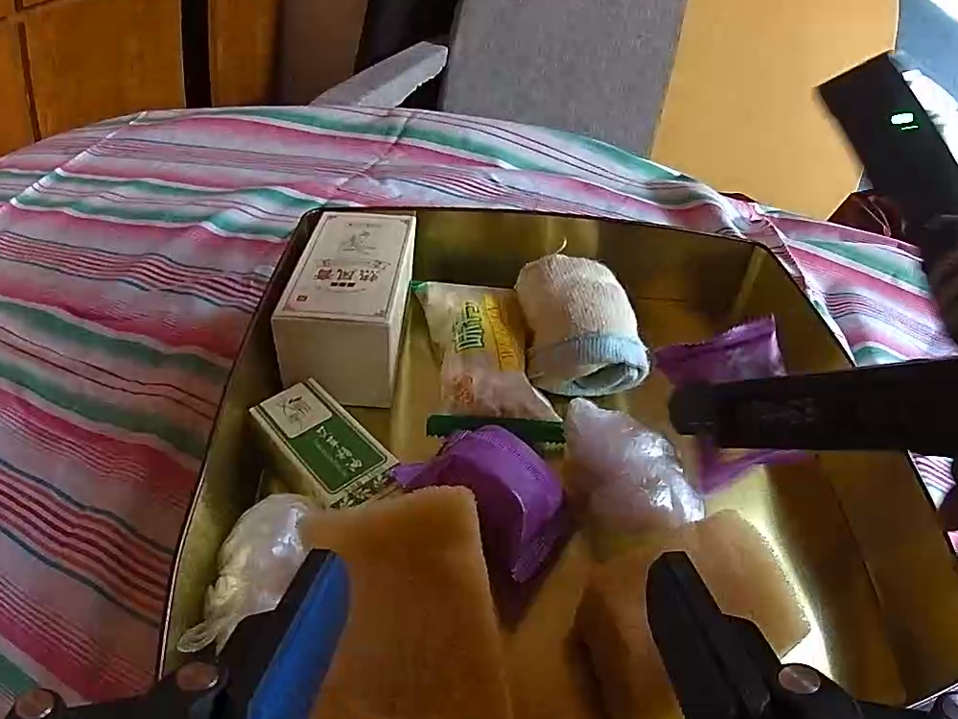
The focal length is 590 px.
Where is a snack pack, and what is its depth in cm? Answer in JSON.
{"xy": [480, 347], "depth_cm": 26.4}
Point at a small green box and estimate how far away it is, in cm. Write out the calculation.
Location: (327, 443)
Endpoints: (288, 483), (352, 415)
Size in pixels = √((352 − 288)² + (483 − 415)²) = 93 px
True size ≈ 3.5 cm
Depth = focal length × true size ÷ size in pixels = 590 × 3.5 ÷ 93 = 22.2 cm
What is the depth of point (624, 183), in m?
0.486
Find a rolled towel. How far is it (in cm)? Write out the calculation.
Location: (581, 328)
Endpoints: (531, 332), (635, 317)
Size in pixels = √((635 − 531)² + (332 − 317)²) = 105 px
True size ≈ 5.2 cm
Depth = focal length × true size ÷ size in pixels = 590 × 5.2 ÷ 105 = 29.2 cm
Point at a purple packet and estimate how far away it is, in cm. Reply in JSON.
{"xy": [508, 490], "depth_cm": 19.3}
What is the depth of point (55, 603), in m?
0.175
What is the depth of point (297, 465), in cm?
20.1
